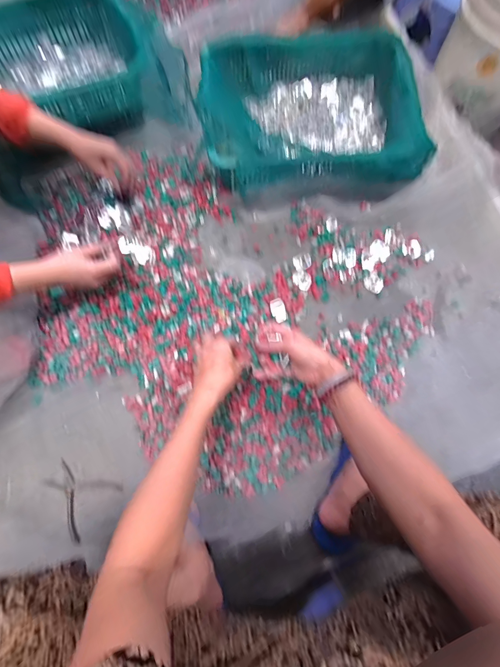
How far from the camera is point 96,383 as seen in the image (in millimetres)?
650

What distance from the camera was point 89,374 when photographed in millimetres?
654

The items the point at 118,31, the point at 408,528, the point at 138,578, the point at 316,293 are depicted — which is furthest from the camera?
the point at 118,31

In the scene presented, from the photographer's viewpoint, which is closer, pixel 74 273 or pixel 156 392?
pixel 74 273

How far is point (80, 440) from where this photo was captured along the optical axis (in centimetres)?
62.6

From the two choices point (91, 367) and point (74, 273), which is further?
point (91, 367)

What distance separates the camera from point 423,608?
1.191 ft

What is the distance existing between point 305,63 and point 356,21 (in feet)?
1.097

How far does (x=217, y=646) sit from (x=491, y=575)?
29.0 cm

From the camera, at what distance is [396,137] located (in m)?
0.741

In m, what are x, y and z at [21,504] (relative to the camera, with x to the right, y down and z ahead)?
(-0.414, 0.311, 0.583)

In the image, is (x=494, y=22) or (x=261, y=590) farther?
(x=494, y=22)

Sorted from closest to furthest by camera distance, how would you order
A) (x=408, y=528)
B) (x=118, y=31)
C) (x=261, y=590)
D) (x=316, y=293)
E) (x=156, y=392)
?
(x=408, y=528) < (x=261, y=590) < (x=156, y=392) < (x=316, y=293) < (x=118, y=31)

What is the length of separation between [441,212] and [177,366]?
69.7cm

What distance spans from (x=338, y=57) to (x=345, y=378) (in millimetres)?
830

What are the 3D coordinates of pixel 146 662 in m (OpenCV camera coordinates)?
(-0.067, 0.214, 0.208)

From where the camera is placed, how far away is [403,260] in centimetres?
74.0

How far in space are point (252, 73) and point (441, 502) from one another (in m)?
0.979

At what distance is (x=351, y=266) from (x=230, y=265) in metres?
0.275

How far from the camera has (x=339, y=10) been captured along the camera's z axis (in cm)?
91.4

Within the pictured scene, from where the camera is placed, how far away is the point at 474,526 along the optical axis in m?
0.313

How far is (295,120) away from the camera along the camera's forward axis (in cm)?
79.9

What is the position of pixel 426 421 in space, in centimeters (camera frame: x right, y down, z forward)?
(35.5, 17.8, 64.4)
